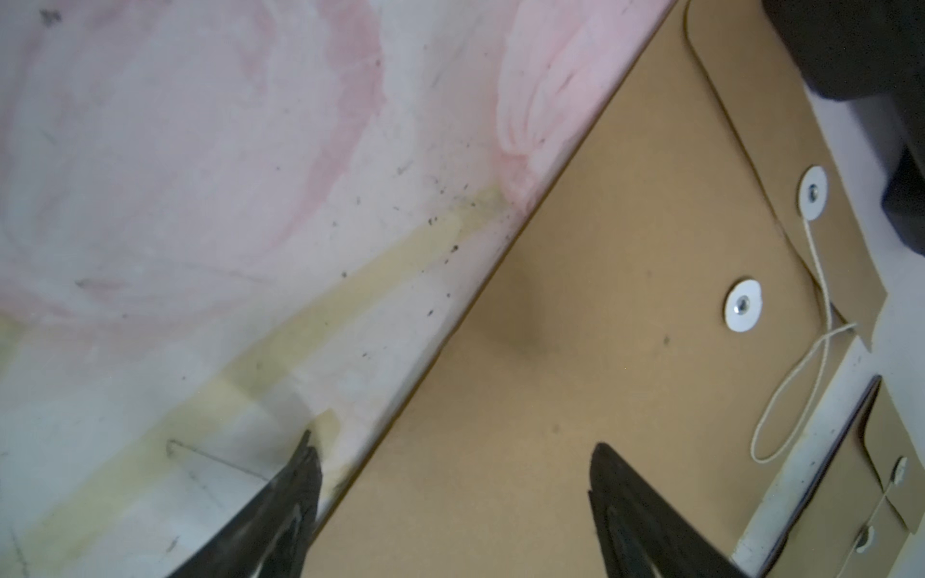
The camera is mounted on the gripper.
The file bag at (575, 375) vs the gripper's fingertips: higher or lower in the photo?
higher
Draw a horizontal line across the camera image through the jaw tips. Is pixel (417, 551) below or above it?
below
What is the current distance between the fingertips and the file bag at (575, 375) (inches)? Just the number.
2.3
